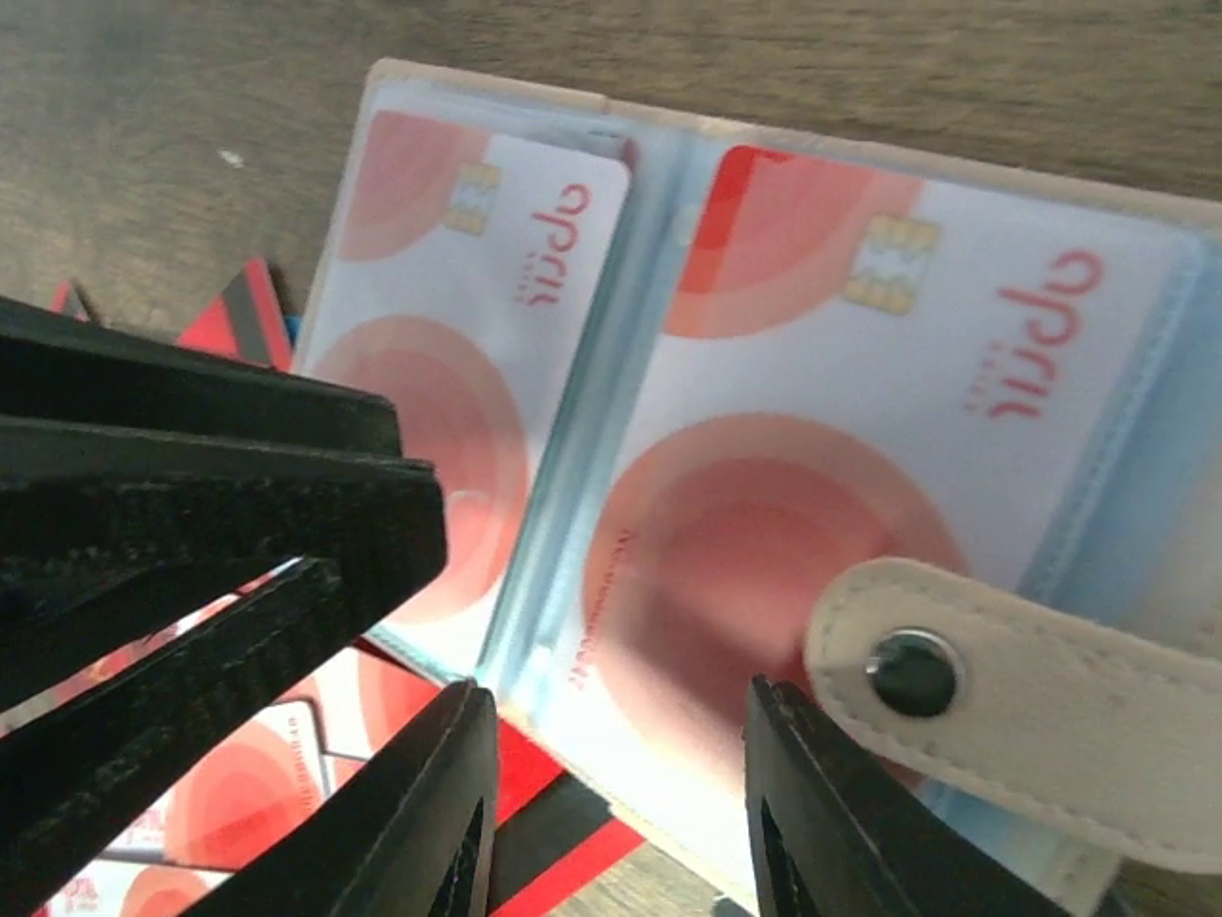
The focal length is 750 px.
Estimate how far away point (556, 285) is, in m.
0.115
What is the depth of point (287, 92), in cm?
16.9
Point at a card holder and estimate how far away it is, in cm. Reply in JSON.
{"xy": [1062, 514], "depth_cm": 8.1}
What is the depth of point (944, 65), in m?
0.095
